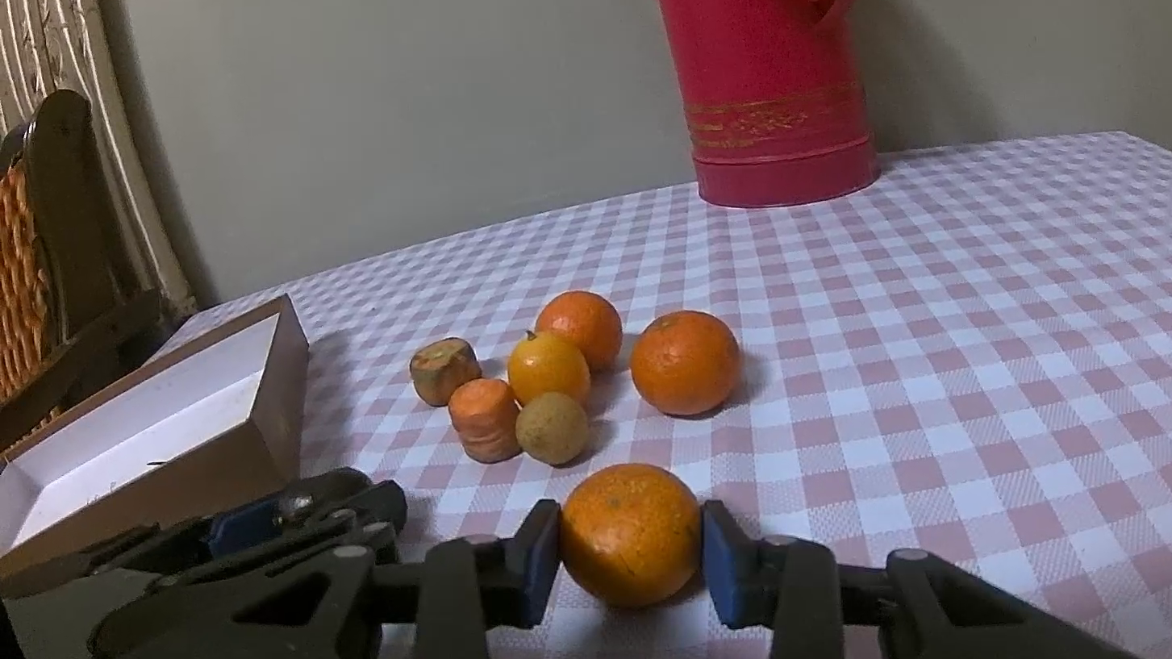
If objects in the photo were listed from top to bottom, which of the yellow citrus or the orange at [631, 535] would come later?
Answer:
the orange
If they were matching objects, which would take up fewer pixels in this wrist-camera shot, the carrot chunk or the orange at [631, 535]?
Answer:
the carrot chunk
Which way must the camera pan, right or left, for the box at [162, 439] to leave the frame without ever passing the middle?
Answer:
right
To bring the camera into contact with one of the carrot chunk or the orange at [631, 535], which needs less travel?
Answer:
the orange
